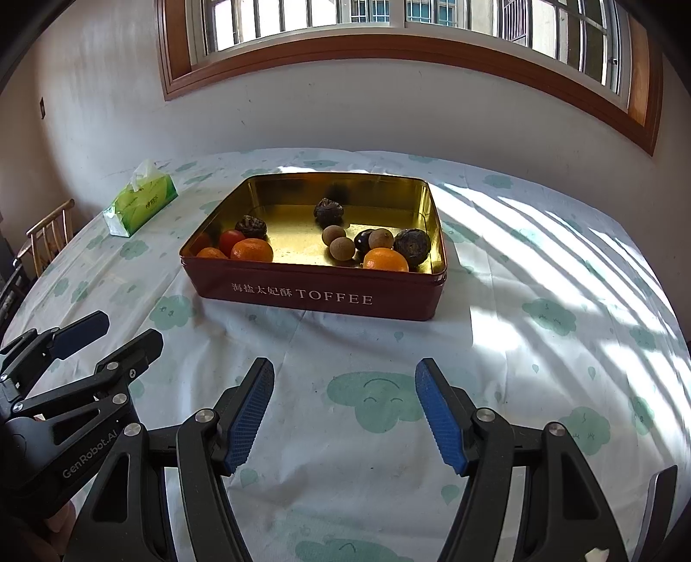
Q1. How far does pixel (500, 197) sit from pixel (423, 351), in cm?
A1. 34.5

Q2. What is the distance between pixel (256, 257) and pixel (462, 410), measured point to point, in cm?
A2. 21.4

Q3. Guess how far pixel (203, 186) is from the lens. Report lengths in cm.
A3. 43.9

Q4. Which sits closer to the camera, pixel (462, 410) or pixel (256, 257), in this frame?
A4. pixel (462, 410)

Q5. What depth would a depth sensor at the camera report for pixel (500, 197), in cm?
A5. 37.8

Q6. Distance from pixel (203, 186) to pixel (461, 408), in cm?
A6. 54.0

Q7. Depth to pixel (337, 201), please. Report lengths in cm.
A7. 33.8

